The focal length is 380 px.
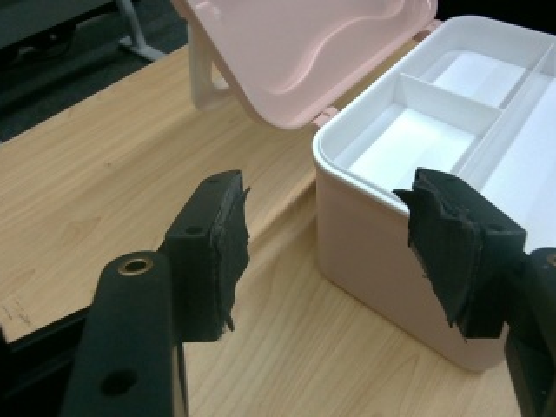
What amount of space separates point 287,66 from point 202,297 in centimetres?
19.8

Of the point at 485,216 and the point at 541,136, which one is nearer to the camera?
the point at 485,216

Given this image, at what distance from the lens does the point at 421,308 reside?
0.757ft

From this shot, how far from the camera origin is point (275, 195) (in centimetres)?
36.3

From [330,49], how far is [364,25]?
44 millimetres

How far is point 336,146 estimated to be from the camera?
0.754 ft

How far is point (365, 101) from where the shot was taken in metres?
0.242

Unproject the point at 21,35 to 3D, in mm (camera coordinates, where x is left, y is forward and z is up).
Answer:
(1018, 1568, 689)

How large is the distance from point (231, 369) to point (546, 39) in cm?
33.3

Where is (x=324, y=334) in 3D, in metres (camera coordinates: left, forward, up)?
(-0.034, 0.273, -0.092)

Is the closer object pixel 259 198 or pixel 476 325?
pixel 476 325

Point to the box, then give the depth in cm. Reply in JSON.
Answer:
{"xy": [370, 252], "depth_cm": 22.2}

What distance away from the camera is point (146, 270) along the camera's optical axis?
74 mm

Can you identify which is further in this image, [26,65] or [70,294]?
[26,65]

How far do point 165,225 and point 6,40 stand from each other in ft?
5.452

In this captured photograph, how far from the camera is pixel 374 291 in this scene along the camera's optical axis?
25.3 centimetres

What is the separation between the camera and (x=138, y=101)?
476 millimetres

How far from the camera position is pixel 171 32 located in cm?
192.8
